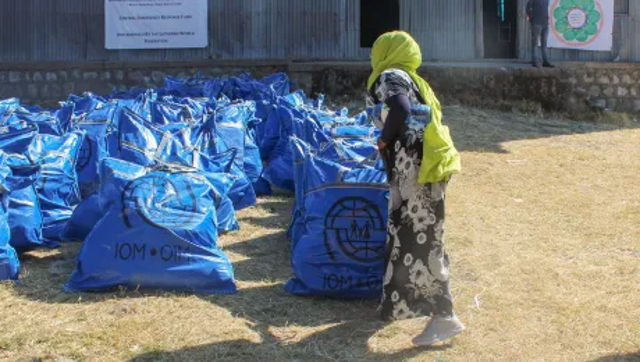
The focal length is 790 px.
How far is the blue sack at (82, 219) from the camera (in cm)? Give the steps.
Endpoints: (99, 194), (63, 240)
Actual size ≈ 39.4 cm
Size in the image = sqrt((99 - 63)^2 + (240 - 194)^2) = 58 px
Distance = focal length * actual size / size in the image = 790 * 39.4 / 58 = 536.7 cm
